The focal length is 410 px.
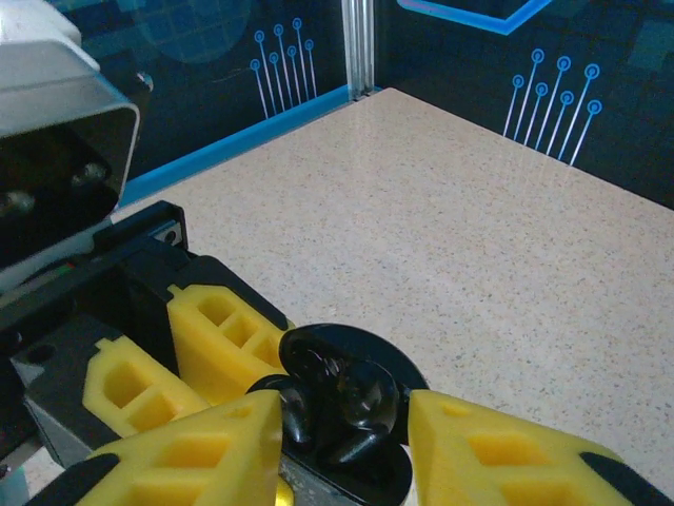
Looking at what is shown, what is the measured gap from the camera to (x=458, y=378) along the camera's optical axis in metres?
0.372

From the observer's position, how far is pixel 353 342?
0.360 ft

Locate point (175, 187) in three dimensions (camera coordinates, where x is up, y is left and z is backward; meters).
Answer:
(0.104, 0.242, -0.611)

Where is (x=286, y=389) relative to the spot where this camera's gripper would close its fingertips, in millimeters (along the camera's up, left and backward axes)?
(1, 14, -12)

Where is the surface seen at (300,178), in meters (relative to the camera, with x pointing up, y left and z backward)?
(0.114, 0.055, -0.601)

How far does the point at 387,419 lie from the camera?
0.322ft

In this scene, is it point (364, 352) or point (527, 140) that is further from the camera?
point (527, 140)

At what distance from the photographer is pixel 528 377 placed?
1.205ft

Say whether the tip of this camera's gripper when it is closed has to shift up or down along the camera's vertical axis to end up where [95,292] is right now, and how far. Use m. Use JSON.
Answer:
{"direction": "up", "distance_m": 0.024}

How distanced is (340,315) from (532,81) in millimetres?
424

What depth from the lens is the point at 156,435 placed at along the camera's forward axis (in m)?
0.069

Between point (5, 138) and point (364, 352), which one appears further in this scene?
point (364, 352)

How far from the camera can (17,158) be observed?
0.255 ft

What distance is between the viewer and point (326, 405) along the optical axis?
108 millimetres

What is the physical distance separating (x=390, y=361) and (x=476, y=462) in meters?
0.048

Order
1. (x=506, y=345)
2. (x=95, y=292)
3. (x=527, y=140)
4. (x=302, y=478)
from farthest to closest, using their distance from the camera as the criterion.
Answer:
1. (x=527, y=140)
2. (x=506, y=345)
3. (x=95, y=292)
4. (x=302, y=478)

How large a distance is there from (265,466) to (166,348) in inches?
2.85

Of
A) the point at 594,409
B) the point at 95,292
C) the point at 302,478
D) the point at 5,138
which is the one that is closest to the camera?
the point at 5,138

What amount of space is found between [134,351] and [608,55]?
0.584 meters

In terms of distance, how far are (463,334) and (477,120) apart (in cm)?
41.0

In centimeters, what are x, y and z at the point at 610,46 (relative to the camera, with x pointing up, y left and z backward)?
(24.4, -31.5, -47.3)

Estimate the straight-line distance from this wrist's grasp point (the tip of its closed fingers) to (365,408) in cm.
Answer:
0.7

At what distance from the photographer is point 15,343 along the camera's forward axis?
10.6 cm

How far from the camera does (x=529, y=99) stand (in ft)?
1.901

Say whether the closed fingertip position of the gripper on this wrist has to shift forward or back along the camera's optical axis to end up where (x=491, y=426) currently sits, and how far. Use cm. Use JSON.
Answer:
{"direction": "back", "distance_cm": 2.2}

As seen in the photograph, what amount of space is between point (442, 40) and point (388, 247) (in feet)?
1.237

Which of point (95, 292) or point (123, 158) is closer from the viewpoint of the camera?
point (123, 158)
